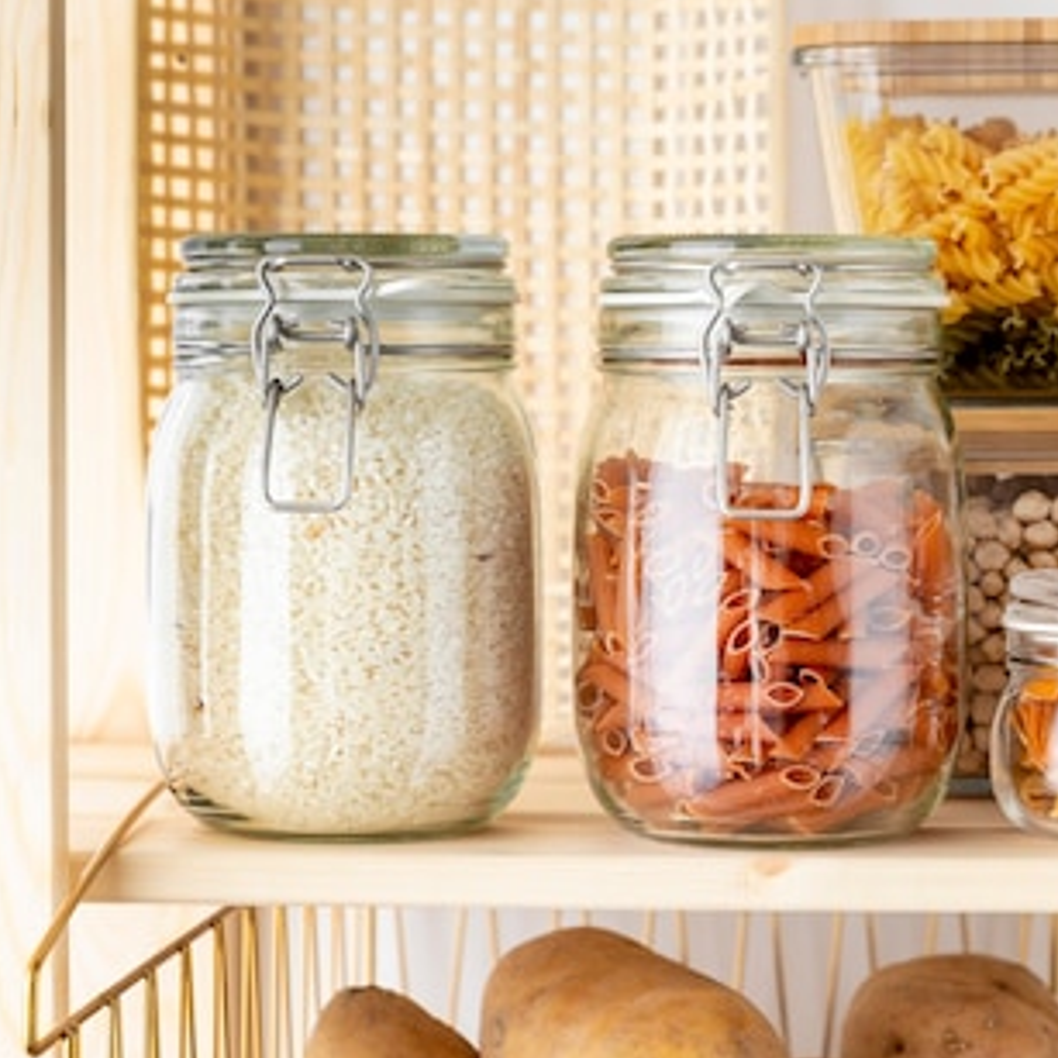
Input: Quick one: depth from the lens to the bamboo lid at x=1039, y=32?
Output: 1.36 metres
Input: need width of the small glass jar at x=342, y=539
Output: 0.11 metres
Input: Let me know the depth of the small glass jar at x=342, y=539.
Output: 1.25 metres
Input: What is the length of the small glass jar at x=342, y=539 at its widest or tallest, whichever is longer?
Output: 0.18 metres
